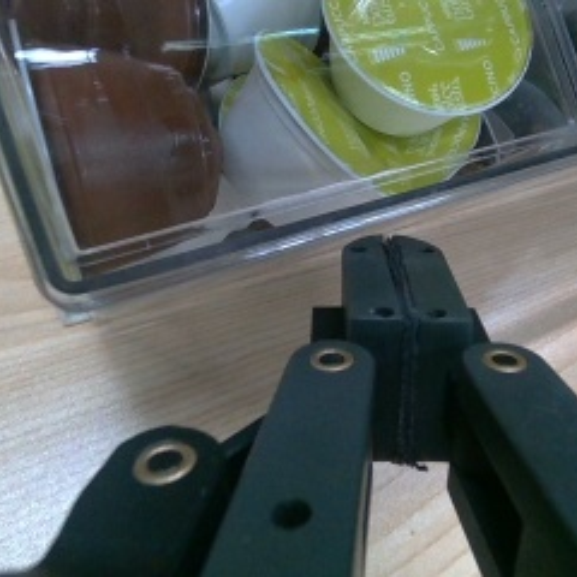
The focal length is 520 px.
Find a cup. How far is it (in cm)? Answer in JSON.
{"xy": [429, 56], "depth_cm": 12.1}
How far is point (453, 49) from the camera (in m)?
0.123
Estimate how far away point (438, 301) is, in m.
0.093
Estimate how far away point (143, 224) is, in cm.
10.0
